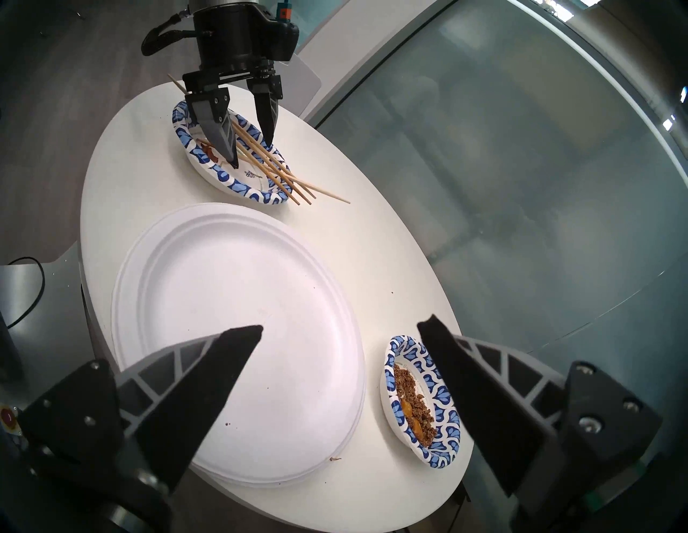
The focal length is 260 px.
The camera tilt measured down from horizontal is 29 deg.
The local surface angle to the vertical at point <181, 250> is 58 deg.
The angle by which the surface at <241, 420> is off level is 5 deg.
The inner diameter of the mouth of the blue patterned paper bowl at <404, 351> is 0.161 m.
